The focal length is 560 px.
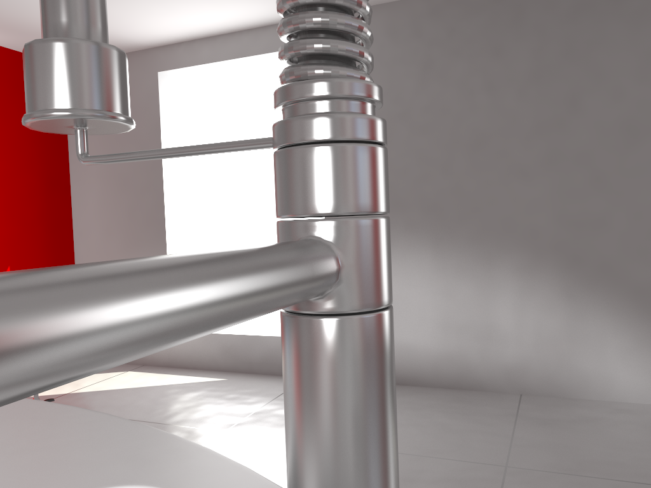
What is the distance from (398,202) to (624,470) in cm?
203

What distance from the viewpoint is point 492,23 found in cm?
354

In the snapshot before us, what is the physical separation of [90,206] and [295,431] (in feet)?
16.8

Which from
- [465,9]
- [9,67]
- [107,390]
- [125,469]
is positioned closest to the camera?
[125,469]

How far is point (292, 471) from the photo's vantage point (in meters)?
0.20

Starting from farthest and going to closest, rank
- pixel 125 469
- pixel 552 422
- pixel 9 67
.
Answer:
pixel 9 67 > pixel 552 422 > pixel 125 469

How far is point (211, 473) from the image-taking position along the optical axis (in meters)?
0.61

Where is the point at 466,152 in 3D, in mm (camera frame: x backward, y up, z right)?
(-3638, 593, 913)

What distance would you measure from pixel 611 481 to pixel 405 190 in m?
2.08

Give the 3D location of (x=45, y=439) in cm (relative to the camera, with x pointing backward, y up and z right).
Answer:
(-72, -25, -36)

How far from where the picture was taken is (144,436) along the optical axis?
718mm

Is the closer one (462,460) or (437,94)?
(462,460)

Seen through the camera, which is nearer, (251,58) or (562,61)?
(562,61)

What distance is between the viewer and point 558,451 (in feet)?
8.88

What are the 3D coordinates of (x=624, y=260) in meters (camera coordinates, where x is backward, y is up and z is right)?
(-3.32, -0.10, 1.76)

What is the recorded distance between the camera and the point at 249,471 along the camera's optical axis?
606 mm

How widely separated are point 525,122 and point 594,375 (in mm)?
1596

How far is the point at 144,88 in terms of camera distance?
181 inches

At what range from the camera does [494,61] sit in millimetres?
3544

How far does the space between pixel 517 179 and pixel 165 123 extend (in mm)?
2792

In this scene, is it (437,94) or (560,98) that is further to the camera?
(437,94)

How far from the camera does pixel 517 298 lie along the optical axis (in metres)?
3.56

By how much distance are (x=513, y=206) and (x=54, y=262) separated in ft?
12.2
